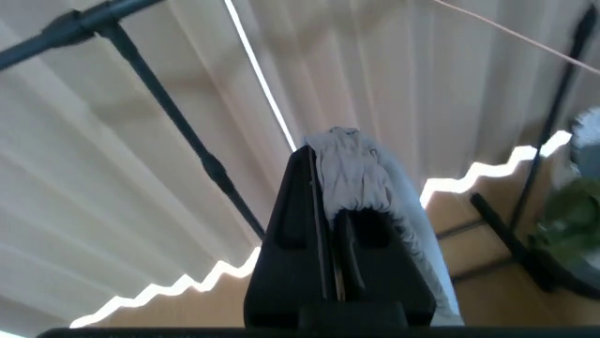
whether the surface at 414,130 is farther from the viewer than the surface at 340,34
Yes
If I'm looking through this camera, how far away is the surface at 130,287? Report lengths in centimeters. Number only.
132.8
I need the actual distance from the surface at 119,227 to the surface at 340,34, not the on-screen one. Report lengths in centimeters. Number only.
93.8
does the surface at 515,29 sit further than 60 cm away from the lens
Yes
